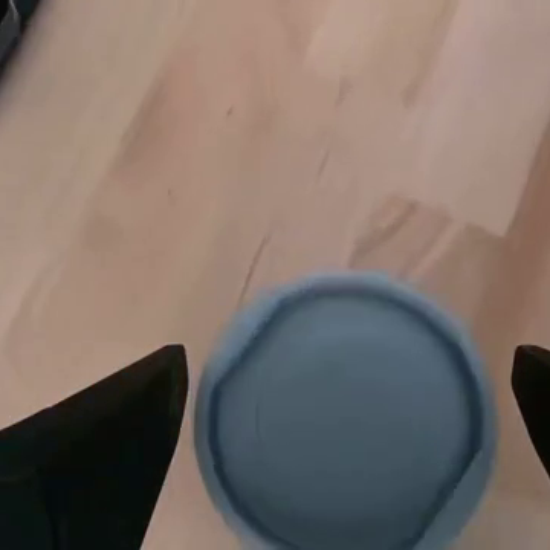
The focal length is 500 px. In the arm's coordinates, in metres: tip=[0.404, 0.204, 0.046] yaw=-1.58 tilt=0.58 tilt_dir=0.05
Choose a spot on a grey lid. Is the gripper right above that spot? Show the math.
Grey lid: at (347, 411)
Spot straight below the gripper: (358, 363)
Offset right in the image ≈ -0.003 m
Offset up in the image ≈ -0.011 m
Image right, in the arm's axes = (cos(yaw), sin(yaw)) = (cos(-1.58), sin(-1.58)) = (-0.009, -1.000)
Image up, in the arm's axes = (-sin(yaw), cos(yaw)) = (1.000, -0.009)
Move = offset right * image right + offset up * image up = -0.003 * (-0.009, -1.000) + (-0.011) * (1.000, -0.009) = (-0.011, 0.003) m
Goal = tip + move = (0.404, 0.204) + (-0.011, 0.003) = (0.393, 0.207) m
Distance to move = sqrt((-0.011)^2 + 0.003^2) = 0.011 m
Lined up (within 0.02 m)? 0.011 < 0.02, so yes
